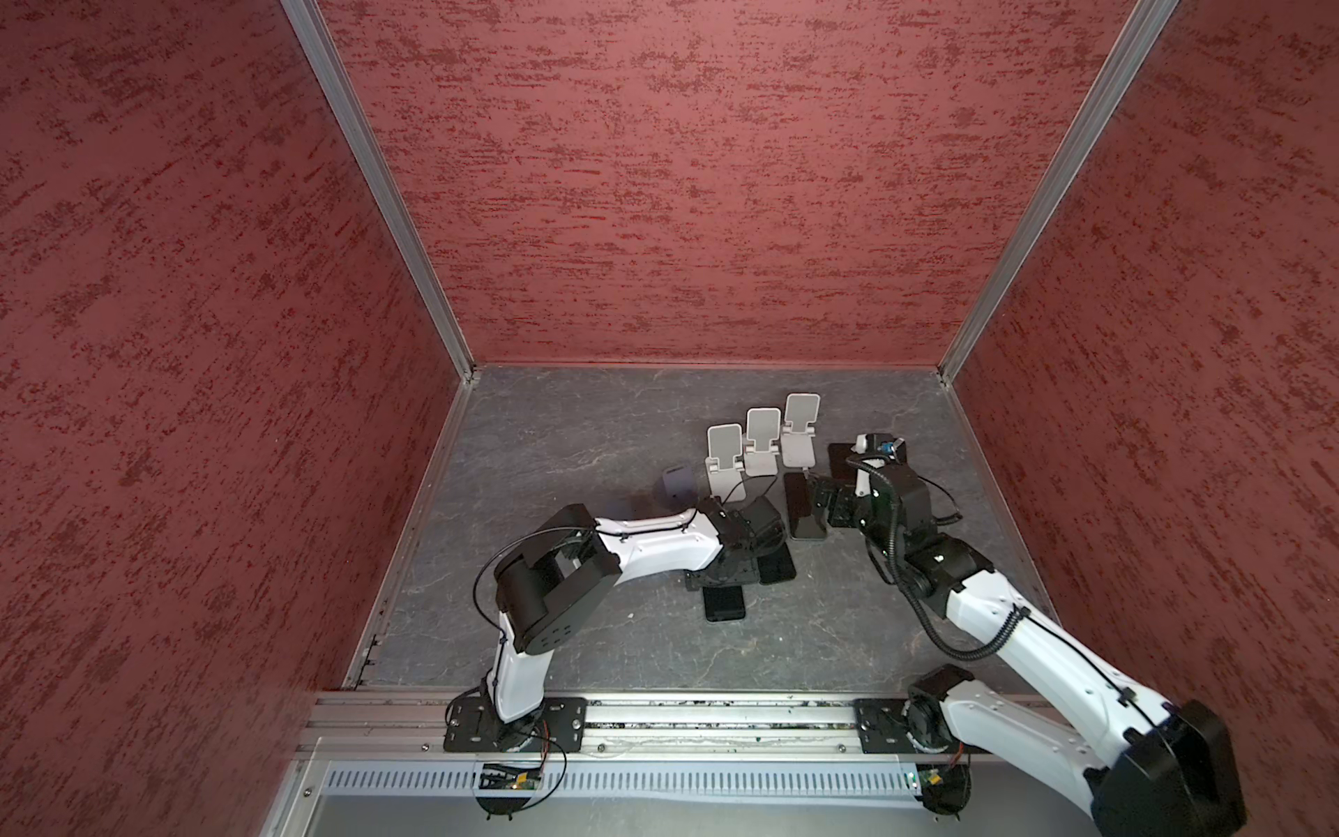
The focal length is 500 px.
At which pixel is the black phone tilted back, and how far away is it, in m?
(785, 568), 0.904 m
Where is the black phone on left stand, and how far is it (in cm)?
(793, 508), 98.0 cm
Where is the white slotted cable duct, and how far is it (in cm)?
(837, 779), 71.8 cm
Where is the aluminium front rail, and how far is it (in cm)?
(383, 723), 76.7 cm
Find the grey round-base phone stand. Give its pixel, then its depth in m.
(678, 483), 0.955 m
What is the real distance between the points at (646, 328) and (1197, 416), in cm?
94.0
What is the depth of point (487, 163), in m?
0.886
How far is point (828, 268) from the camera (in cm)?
104.7
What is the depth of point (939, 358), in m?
1.251
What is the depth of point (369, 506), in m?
0.900
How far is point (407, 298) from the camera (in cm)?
102.5
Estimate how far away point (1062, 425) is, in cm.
90.3
